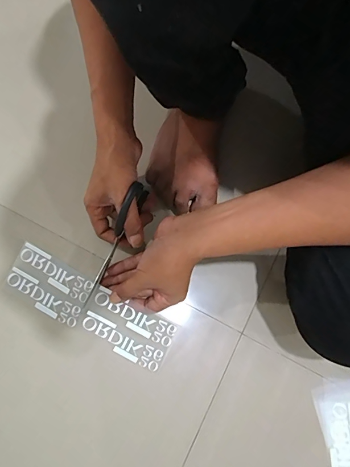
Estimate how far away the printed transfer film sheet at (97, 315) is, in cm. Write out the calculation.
Edge pixels: (12, 265), (167, 351)
Physical size ≈ 24.5 cm
Apparent size = √((167 − 12)² + (351 − 265)²) = 177 px
Focal length ≈ 350 px
Distance = focal length × physical size ÷ apparent size = 350 × 24.5 ÷ 177 = 48.4 cm
